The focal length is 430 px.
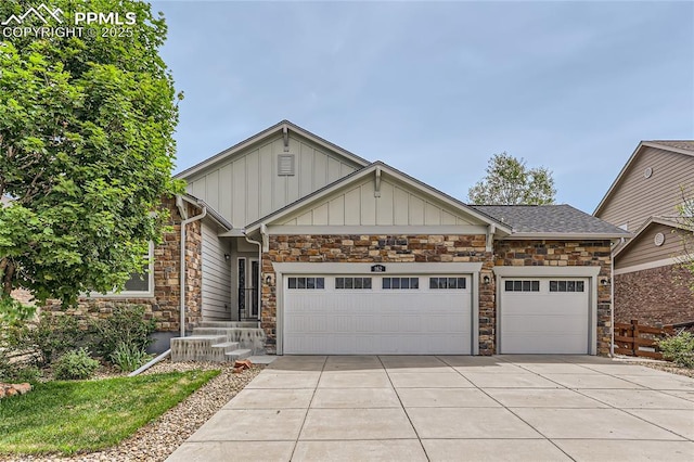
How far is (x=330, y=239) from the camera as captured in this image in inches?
415

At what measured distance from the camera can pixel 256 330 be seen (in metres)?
10.5

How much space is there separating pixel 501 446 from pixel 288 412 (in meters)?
2.60

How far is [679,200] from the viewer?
16016 millimetres

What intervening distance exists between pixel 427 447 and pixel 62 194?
5.56 metres

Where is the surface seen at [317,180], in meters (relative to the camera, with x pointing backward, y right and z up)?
(-14.18, -0.99, 1.67)

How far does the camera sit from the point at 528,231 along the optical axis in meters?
10.6

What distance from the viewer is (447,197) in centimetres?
1031

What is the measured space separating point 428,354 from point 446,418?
531 centimetres

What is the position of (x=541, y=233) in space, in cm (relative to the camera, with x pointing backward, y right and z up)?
(-1055, 481, -7)

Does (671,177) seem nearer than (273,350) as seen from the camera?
No

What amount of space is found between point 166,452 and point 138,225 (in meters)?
3.75

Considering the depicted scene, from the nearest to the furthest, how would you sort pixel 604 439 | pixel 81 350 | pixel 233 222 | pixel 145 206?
pixel 604 439
pixel 145 206
pixel 81 350
pixel 233 222

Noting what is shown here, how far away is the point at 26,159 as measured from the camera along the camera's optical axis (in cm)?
590

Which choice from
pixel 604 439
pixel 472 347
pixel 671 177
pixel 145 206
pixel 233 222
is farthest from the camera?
pixel 671 177

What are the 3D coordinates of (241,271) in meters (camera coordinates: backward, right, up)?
(-13.92, -3.45, -1.33)

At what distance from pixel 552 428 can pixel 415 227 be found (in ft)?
20.3

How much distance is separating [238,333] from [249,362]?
178 centimetres

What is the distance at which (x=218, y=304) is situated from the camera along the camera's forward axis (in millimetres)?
12625

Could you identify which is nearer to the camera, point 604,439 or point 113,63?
point 604,439

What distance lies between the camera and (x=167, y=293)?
1011 centimetres

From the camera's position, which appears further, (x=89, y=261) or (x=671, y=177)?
(x=671, y=177)

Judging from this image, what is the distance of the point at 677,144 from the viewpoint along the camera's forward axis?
17094mm
